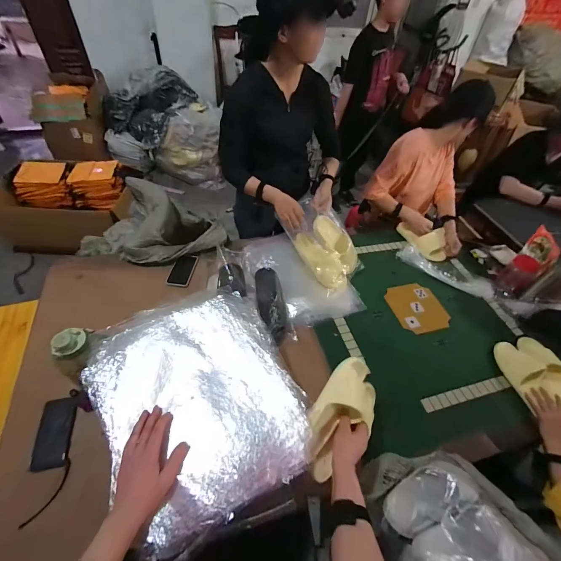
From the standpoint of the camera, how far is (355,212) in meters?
2.13

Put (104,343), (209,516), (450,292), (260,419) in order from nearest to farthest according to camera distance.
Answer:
(209,516) → (260,419) → (104,343) → (450,292)

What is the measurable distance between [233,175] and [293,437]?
0.97 metres

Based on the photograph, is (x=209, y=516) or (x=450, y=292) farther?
(x=450, y=292)

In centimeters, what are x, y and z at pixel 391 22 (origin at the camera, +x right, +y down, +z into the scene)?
(74.0, -171.2, 194.4)

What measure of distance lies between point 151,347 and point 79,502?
427mm

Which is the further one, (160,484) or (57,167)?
(57,167)

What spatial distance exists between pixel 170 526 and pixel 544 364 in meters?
1.24

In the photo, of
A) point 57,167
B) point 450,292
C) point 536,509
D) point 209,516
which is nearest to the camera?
point 209,516

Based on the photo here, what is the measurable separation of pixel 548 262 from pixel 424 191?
0.61m

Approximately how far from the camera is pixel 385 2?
1.84 metres

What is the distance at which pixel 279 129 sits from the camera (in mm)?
1098

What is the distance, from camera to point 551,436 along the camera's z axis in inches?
36.80

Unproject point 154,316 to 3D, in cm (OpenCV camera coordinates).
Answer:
(-30.6, 8.6, 70.9)

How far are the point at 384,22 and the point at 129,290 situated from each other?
90.77 inches

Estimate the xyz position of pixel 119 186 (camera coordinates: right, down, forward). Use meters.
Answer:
(-1.151, -0.675, 2.096)

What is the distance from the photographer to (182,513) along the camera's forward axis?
47.9 cm

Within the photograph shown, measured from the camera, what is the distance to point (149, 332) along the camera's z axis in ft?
2.22

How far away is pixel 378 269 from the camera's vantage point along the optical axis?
1.39 metres

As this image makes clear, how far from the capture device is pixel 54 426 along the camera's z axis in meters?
0.76

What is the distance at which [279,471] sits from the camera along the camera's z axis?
530 millimetres

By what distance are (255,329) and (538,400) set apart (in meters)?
1.01

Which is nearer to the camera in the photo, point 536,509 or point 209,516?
point 209,516
